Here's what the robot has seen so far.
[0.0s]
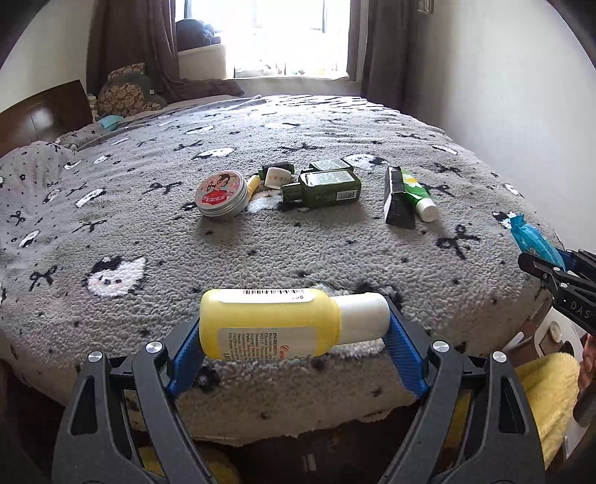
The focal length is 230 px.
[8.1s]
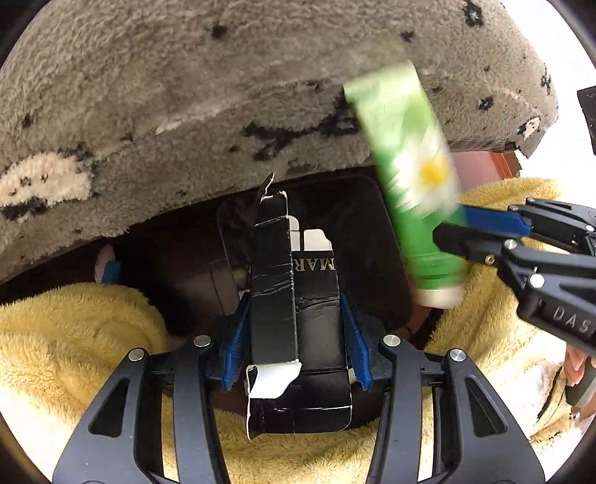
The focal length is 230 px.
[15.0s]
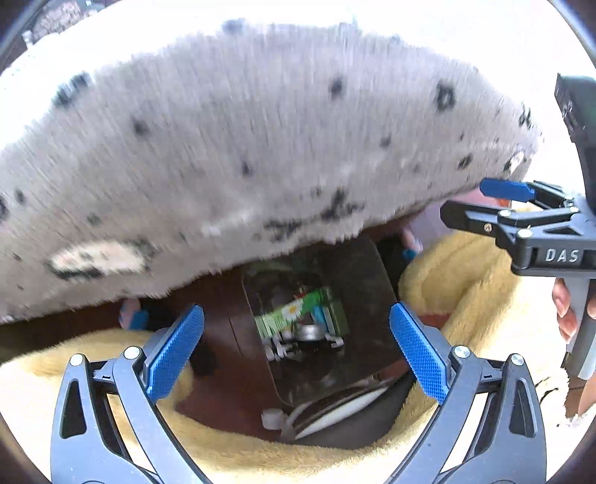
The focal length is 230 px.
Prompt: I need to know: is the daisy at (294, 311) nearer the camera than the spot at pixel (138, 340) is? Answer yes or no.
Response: no

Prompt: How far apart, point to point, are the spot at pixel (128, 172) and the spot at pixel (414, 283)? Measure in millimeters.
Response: 424 mm

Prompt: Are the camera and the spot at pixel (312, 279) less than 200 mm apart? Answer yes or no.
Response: no

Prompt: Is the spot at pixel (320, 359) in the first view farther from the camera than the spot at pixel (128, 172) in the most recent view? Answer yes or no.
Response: yes

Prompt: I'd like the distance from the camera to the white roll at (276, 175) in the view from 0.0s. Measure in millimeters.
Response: 290 mm

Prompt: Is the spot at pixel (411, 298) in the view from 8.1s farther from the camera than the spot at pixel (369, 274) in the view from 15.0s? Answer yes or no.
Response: no

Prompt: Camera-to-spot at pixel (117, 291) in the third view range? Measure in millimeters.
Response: 166 mm

